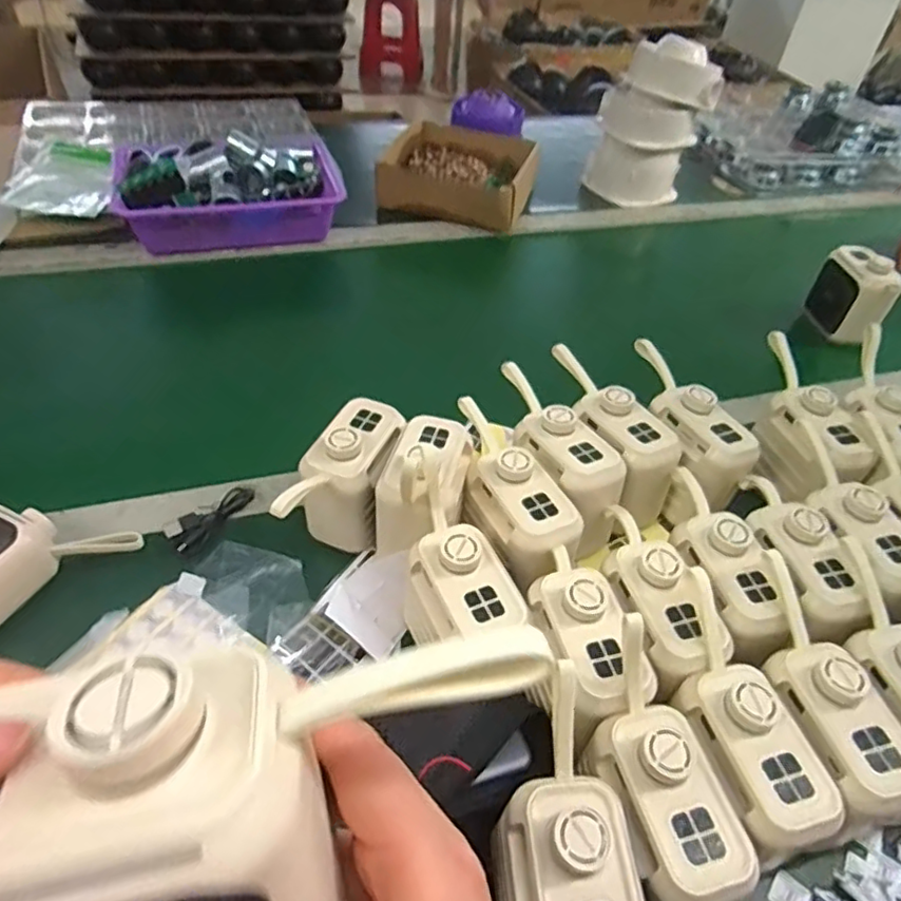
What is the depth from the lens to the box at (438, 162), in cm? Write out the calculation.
Opposite edges: (375, 165), (533, 186)
Real span parallel to the image plane ≈ 24.3 cm
Span in the image = sqrt((533 - 375)^2 + (186 - 165)^2) = 159 px
Focal length ≈ 640 px
Distance = focal length * real span / span in the image = 640 * 24.3 / 159 = 97.8 cm
